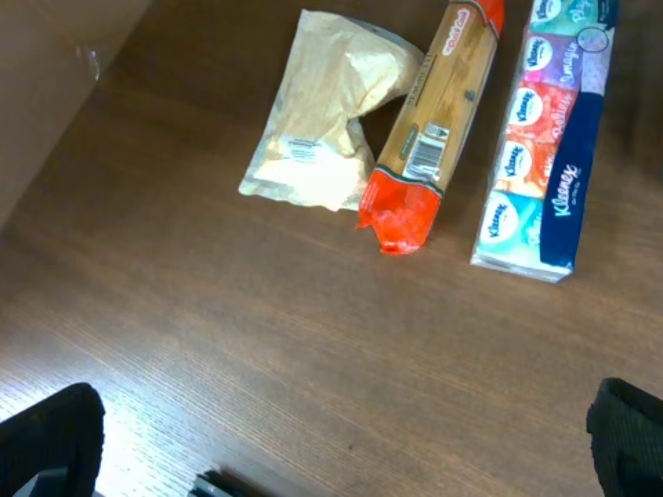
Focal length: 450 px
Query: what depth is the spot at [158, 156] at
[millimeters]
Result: 511 mm.
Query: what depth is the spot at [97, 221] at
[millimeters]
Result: 501 mm.
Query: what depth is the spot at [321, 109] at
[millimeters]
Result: 432 mm.
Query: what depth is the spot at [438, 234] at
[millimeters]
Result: 406 mm.
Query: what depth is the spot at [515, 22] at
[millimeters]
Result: 458 mm.
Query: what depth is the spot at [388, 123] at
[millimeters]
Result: 452 mm.
